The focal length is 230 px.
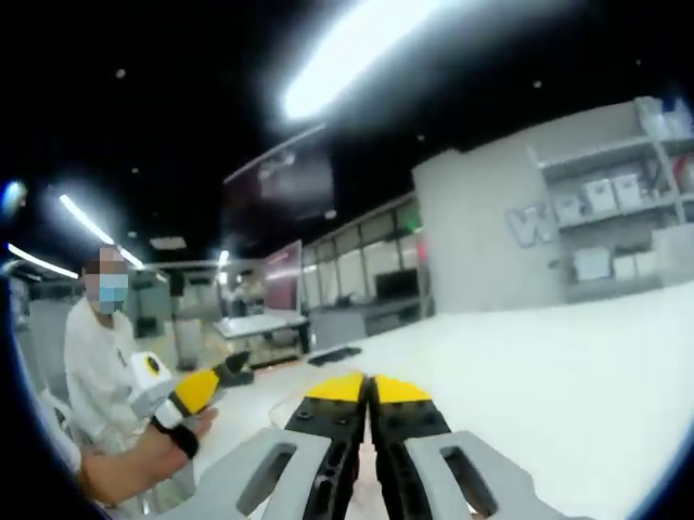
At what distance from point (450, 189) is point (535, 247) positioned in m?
1.304

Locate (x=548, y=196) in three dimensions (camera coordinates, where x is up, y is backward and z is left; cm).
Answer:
(64.4, -145.6, -164.1)

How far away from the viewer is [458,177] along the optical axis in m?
2.620

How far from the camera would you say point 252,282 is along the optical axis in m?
4.284

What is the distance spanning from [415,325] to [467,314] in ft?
1.012

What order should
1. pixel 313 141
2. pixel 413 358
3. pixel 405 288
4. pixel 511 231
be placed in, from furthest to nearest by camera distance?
pixel 405 288 > pixel 511 231 > pixel 313 141 > pixel 413 358

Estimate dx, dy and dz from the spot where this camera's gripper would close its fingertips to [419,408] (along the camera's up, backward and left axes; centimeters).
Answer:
(0.2, 5.3, -1.0)

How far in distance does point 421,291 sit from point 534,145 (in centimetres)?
241.6

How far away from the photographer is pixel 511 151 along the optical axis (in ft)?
6.871

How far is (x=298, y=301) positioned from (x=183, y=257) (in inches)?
183.43

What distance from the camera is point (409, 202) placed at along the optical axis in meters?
3.920

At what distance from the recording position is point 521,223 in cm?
213.3

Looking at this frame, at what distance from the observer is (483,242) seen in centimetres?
246.0

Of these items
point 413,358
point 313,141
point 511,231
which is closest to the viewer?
point 413,358

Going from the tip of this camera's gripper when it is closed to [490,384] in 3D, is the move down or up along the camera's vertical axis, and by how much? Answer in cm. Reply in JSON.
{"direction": "down", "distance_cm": 15.0}

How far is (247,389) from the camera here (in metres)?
0.421

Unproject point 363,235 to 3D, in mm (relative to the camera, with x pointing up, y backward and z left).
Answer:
(695, -4693, -38)

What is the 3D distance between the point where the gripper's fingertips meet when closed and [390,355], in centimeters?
54.6

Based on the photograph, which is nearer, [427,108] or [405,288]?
[427,108]

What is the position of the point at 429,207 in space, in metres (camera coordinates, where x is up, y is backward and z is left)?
(0.822, -2.879, -0.900)

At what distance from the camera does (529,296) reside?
207.0 cm

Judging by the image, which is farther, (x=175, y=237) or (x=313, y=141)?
(x=175, y=237)

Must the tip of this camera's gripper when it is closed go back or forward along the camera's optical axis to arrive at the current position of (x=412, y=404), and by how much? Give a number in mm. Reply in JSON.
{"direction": "back", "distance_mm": 50}

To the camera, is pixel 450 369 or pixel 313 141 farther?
pixel 313 141

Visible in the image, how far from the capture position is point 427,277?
286.7cm

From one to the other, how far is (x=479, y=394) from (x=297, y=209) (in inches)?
27.57

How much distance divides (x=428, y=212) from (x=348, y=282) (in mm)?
2571
